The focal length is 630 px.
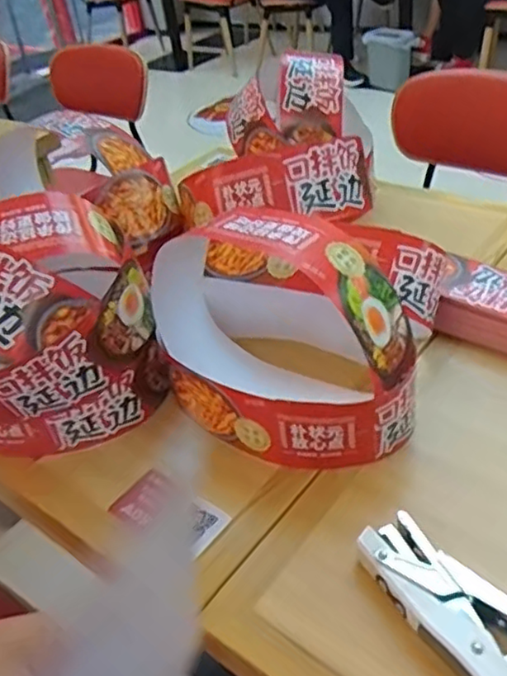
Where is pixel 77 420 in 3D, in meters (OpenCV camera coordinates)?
(-0.162, 0.076, 0.590)

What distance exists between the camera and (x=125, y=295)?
57.1cm

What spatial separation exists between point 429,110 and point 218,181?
76.2 centimetres

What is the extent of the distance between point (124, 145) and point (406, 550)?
0.551 meters

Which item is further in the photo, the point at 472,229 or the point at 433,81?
the point at 433,81

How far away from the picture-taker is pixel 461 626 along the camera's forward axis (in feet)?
1.339

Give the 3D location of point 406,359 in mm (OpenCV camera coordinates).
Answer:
(130, 18, 534)

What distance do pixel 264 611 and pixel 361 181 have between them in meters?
0.433

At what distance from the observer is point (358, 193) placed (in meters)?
0.665

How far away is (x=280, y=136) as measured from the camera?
2.609ft

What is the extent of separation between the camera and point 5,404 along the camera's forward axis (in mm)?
555

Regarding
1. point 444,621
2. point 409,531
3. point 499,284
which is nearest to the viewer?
point 444,621

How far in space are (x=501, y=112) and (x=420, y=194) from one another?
39.1cm

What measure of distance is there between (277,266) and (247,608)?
0.328m

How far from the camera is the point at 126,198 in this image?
695mm

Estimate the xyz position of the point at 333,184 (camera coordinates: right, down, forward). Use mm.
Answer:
(82, -158, 648)

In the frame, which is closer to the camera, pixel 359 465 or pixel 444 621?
pixel 444 621

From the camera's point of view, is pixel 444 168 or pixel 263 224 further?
pixel 444 168

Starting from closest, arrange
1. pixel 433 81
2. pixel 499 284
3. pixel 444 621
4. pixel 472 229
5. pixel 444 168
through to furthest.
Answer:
pixel 444 621, pixel 499 284, pixel 472 229, pixel 433 81, pixel 444 168

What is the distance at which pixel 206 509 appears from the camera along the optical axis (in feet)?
1.754

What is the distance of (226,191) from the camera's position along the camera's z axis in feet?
2.185

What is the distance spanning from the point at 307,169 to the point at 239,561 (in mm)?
380

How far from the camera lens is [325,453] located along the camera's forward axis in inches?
21.30
